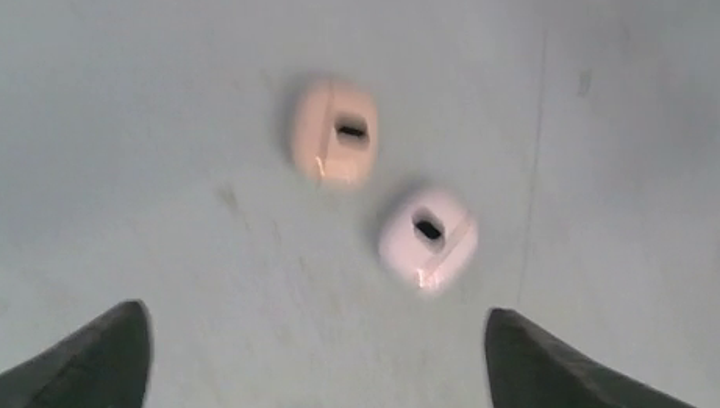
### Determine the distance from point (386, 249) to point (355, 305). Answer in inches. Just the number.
1.4

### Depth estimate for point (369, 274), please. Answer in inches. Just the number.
14.4

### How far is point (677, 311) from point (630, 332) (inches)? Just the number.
1.5

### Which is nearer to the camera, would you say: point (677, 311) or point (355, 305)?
point (355, 305)

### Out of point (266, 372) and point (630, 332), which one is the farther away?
point (630, 332)

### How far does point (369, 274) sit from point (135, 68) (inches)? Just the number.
6.6

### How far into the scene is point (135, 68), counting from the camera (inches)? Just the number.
14.0

